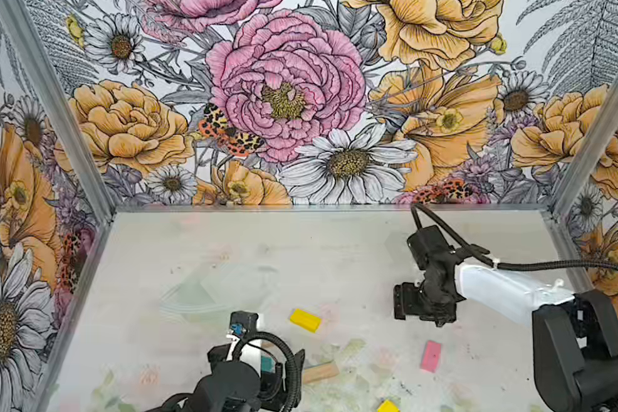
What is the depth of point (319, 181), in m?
1.210
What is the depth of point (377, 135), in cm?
110.7
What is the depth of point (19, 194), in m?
0.913
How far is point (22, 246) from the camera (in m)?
0.927
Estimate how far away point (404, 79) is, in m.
1.003
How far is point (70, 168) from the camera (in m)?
1.111
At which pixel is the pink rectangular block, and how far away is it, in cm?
(430, 359), 96.4 cm
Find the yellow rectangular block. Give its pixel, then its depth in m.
(308, 321), 1.021 m
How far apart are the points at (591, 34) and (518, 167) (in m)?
0.336
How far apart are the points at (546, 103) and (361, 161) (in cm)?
42.5
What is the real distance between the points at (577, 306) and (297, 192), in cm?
79.6
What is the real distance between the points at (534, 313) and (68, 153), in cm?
102.5
